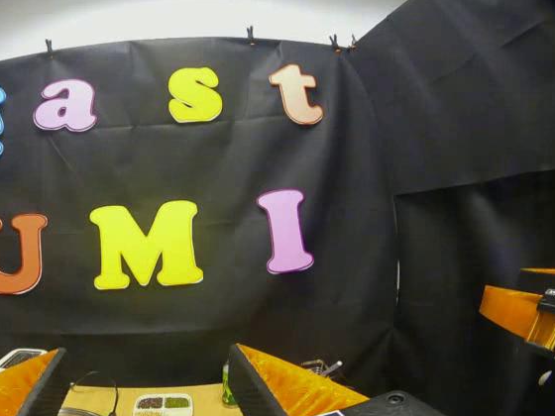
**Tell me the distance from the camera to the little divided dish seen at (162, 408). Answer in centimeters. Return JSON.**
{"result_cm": 61.1}

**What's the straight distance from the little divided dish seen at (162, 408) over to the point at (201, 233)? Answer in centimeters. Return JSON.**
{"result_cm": 58.0}

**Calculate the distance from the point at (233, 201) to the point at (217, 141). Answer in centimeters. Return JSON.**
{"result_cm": 22.6}

